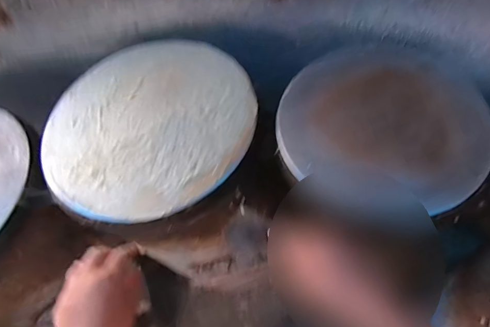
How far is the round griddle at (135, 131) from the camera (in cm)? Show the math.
Opposite edges: (42, 133), (254, 133)
Real span ≈ 38.1 cm
Span in pixels = 254 − 42 = 212 px
Focal length ≈ 350 px
Depth = focal length × real span / span in pixels = 350 × 38.1 / 212 = 62.9 cm
